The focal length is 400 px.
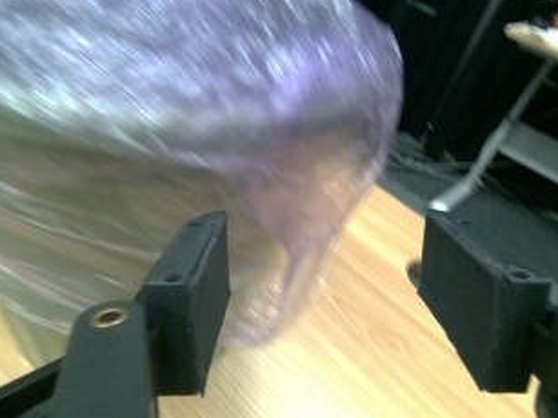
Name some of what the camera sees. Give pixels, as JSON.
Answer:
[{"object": "bag", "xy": [133, 108]}]

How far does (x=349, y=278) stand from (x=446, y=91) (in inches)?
74.86

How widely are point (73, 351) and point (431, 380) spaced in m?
0.295

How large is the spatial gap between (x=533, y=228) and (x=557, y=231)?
0.413 feet

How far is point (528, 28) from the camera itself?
123.9cm

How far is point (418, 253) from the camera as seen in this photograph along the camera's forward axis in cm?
40.2

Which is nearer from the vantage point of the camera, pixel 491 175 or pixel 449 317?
pixel 449 317

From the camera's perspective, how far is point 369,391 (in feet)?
0.900

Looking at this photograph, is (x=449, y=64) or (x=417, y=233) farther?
(x=449, y=64)

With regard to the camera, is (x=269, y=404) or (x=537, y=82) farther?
(x=537, y=82)

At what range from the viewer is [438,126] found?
199.4 centimetres

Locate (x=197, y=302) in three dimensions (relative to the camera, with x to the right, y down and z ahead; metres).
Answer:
(-0.015, 0.017, 0.073)

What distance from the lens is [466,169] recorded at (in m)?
1.955

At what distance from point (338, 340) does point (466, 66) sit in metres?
1.893

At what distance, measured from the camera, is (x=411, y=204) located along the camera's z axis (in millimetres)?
1681

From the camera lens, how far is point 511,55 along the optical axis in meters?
1.699

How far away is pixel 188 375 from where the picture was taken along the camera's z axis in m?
0.074

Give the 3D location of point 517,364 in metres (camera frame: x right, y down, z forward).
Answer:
(0.045, 0.029, 0.072)
